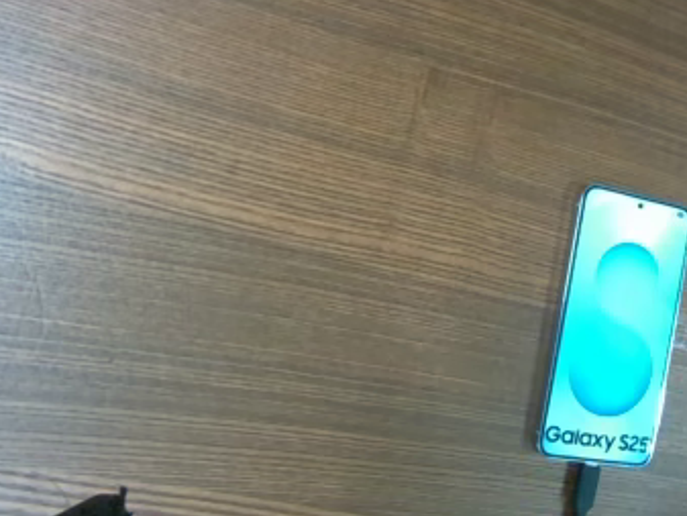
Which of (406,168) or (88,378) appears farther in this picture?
(406,168)

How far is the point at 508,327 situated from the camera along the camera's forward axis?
0.336m

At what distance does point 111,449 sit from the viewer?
1.007 feet

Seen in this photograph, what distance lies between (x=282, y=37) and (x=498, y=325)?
0.174 metres

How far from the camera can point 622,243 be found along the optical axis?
0.338 m

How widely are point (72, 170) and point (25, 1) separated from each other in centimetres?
7.2

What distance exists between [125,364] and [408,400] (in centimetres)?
13.1

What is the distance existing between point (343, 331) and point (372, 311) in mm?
17

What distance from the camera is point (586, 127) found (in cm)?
34.5

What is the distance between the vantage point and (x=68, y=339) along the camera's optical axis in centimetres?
30.6

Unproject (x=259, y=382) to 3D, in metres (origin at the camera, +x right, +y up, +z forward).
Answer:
(-0.038, -0.058, 0.317)

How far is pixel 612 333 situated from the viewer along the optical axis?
0.336 meters

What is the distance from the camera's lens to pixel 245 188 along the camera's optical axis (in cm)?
31.8

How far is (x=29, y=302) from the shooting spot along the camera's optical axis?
30.4cm

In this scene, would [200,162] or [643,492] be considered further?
[643,492]

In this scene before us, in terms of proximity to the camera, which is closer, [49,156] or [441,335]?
[49,156]

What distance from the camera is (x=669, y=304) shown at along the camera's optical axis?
34.0 cm

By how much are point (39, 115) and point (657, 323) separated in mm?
314

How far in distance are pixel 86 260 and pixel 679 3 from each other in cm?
33.5

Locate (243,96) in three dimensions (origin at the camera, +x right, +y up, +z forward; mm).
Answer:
(-44, 73, 319)

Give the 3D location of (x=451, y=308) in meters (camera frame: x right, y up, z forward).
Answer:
(0.055, -0.026, 0.331)
